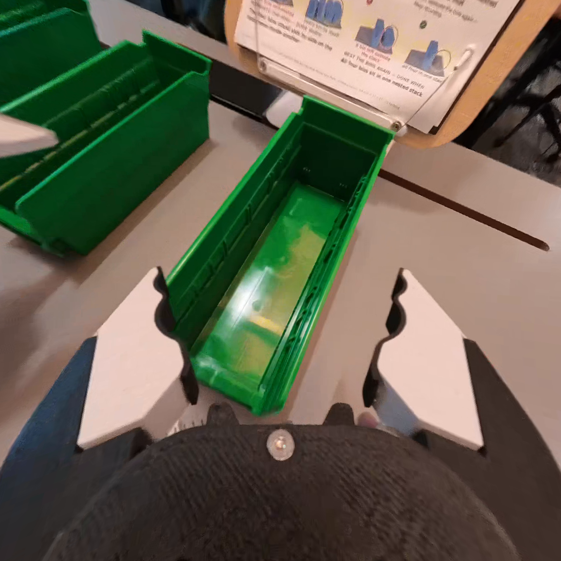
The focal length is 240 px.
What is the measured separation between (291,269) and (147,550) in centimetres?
26.1

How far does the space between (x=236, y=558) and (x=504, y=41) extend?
0.42 metres

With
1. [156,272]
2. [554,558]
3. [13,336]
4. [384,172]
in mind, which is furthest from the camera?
[384,172]

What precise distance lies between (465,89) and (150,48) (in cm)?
40.3

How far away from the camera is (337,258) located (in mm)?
180

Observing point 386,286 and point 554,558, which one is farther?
point 386,286

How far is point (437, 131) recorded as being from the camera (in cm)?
29.3

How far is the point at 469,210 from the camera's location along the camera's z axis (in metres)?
0.40

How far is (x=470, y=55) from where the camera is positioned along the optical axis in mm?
252

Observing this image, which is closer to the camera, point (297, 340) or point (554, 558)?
point (554, 558)

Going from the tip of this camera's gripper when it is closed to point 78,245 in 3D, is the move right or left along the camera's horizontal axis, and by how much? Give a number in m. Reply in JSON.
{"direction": "left", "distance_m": 0.229}

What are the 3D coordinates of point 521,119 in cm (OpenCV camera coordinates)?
(188.9, -126.3, 184.1)

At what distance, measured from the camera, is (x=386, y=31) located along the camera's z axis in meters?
0.26

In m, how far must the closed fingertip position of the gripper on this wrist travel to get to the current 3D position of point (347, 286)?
0.19

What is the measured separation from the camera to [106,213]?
28.1cm

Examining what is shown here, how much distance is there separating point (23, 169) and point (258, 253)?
274 millimetres

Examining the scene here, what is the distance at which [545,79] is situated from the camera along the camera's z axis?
2.14 meters

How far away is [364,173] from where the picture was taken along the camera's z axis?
0.29 meters

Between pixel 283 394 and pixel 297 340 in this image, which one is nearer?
pixel 283 394

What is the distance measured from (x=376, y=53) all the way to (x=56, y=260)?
1.474 feet

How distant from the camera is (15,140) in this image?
12.0 centimetres

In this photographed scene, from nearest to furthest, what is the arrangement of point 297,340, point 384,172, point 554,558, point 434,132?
point 554,558 → point 297,340 → point 434,132 → point 384,172

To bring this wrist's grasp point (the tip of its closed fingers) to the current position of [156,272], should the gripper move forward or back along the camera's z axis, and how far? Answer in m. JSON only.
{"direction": "back", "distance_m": 0.038}

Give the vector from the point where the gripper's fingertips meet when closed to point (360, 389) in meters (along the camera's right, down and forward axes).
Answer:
(0.091, 0.138, 0.114)

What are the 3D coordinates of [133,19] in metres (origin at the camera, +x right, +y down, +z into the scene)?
(-0.312, -0.555, 0.500)

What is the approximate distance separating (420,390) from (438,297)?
31.7cm

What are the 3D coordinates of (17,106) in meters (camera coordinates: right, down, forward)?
(-0.262, -0.173, 0.234)
